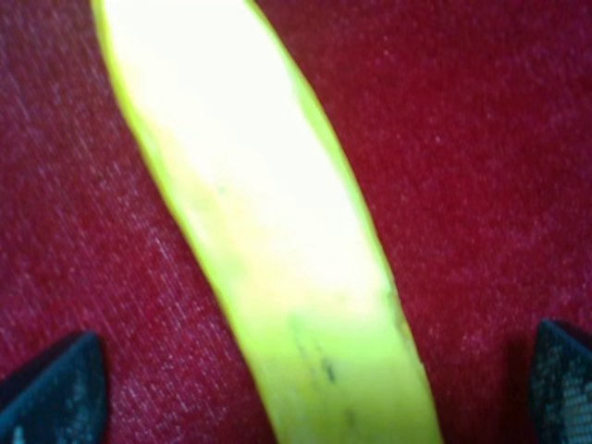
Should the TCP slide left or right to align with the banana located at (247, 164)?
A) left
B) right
A)

